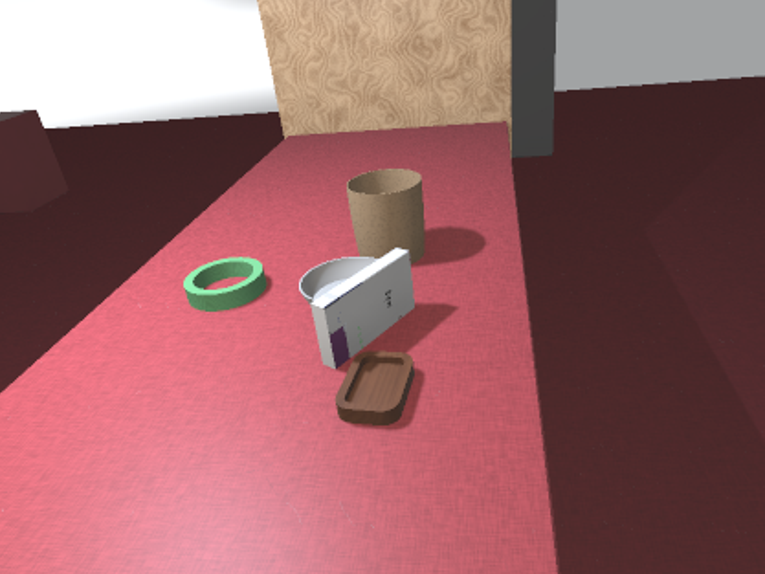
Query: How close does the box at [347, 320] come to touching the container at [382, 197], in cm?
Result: 9
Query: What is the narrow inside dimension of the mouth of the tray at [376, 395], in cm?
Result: 4
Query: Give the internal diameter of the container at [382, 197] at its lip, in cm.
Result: 9
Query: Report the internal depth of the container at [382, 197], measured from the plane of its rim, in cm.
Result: 10
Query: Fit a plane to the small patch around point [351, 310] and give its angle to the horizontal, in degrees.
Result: 90
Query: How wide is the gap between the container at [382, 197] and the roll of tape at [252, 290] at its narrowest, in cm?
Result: 13
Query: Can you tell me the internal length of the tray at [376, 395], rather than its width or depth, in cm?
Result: 7
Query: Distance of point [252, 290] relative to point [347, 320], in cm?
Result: 20
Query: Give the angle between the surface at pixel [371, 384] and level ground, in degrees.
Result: 0
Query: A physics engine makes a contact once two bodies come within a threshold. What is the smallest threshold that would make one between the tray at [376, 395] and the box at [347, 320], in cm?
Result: 2
